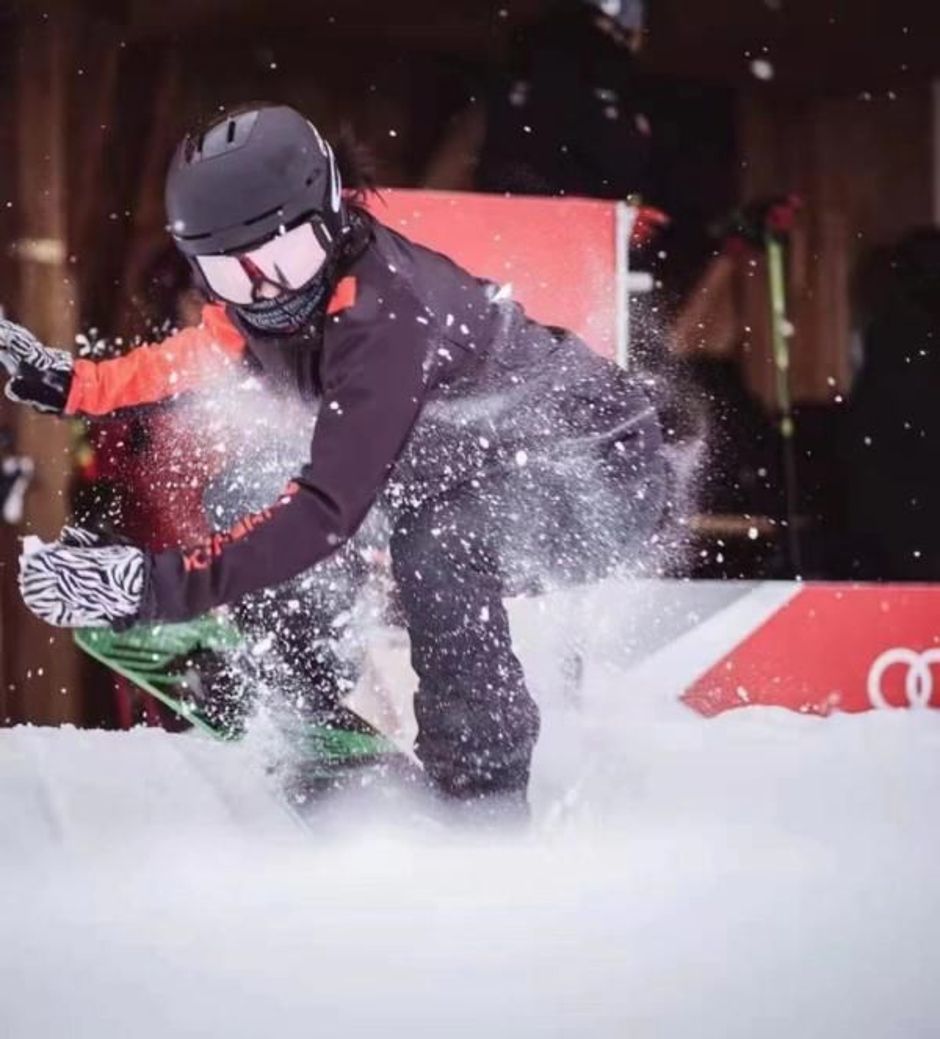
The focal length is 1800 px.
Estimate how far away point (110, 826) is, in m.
2.49
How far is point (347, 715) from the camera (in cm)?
268.6
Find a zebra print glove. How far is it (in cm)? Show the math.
Position in the image: (82, 580)
Opposite edges: (19, 579), (143, 583)
Size in the image = √((143 − 19)² + (583 − 579)²) = 124 px
Actual size ≈ 15.6 cm
Depth = focal length × actual size / size in the image = 1800 × 15.6 / 124 = 226.5 cm
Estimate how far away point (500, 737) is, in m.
2.54
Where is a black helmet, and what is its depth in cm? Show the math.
Position in the image: (251, 182)
Opposite edges: (166, 206), (334, 159)
Size in the image = √((334 − 166)² + (206 − 159)²) = 174 px
Actual size ≈ 23.0 cm
Depth = focal length × actual size / size in the image = 1800 × 23.0 / 174 = 237.9 cm
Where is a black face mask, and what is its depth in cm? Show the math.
Position in the image: (289, 309)
Opposite edges: (248, 325), (328, 293)
Size in the image = √((328 − 248)² + (325 − 293)²) = 86 px
Actual size ≈ 11.6 cm
Depth = focal length × actual size / size in the image = 1800 × 11.6 / 86 = 242.8 cm
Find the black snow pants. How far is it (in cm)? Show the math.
Position in the image: (472, 597)
Opposite edges: (321, 704), (657, 444)
Size in the image = √((657 − 321)² + (704 − 444)²) = 425 px
Actual size ≈ 60.9 cm
Depth = focal length × actual size / size in the image = 1800 × 60.9 / 425 = 257.9 cm
